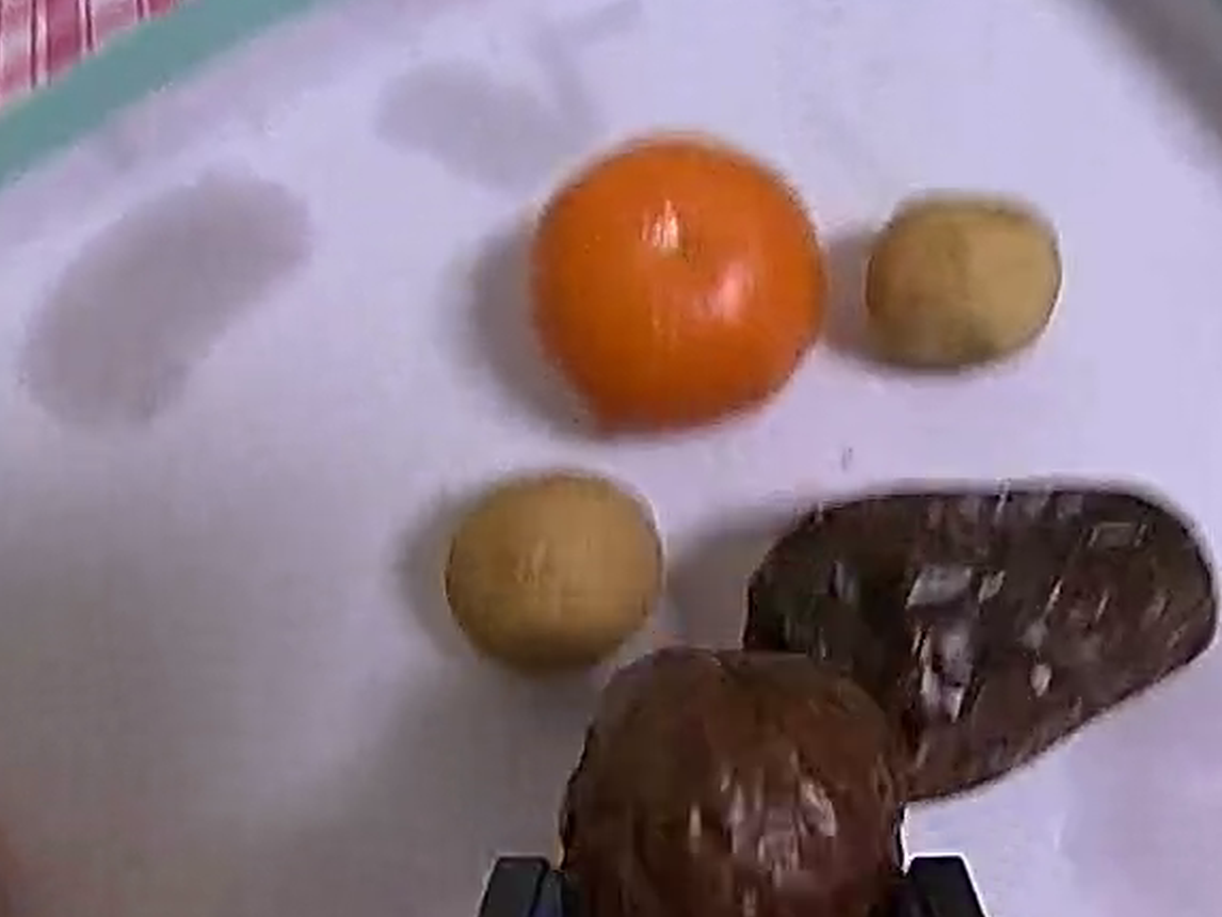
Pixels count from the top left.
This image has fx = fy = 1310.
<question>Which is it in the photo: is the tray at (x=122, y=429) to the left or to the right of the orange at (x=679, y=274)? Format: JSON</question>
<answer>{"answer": "left"}</answer>
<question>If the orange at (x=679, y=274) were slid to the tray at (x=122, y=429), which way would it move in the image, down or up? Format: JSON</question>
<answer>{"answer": "down"}</answer>
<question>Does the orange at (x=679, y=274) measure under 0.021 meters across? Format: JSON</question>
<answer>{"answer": false}</answer>
